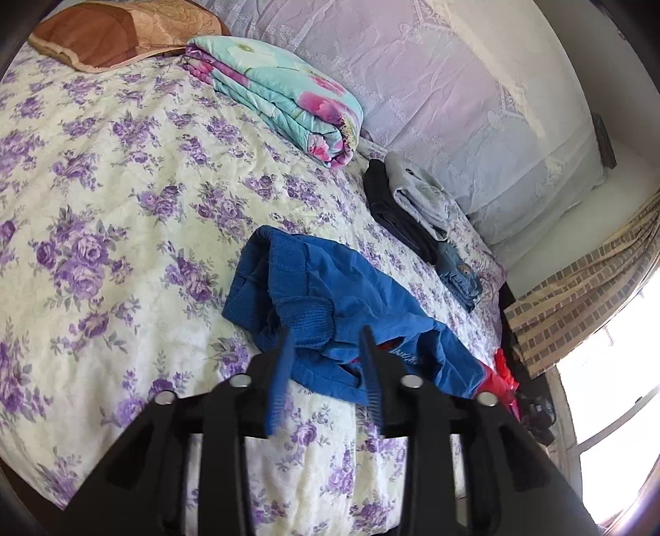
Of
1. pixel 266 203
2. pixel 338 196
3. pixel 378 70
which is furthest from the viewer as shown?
pixel 378 70

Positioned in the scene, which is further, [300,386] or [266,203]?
[266,203]

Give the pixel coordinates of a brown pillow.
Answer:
(120, 32)

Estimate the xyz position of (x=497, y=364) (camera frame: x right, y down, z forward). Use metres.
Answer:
(0.615, 0.334, 0.718)

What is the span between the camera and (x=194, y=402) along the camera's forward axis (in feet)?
0.228

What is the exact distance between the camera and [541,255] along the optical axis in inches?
37.83

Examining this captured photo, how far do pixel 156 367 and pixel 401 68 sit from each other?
0.941 meters

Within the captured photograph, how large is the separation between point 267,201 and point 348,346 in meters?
0.206

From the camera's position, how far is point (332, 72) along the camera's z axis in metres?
0.638

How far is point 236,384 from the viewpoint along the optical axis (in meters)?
0.074

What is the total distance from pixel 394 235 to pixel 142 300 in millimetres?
560

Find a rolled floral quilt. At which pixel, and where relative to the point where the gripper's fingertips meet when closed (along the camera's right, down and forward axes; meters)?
(280, 98), offset (-0.088, -0.369, 0.272)

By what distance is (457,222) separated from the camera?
0.895 meters

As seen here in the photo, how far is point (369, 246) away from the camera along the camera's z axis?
452 millimetres

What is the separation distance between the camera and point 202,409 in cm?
6.7

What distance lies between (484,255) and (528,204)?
335 millimetres

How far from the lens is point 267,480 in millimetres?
114

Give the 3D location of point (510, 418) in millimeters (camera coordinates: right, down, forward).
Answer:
(57, 46, 53)

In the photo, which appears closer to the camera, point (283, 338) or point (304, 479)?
point (283, 338)

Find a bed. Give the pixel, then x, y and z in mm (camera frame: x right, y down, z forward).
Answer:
(123, 215), at (-154, -43, 144)
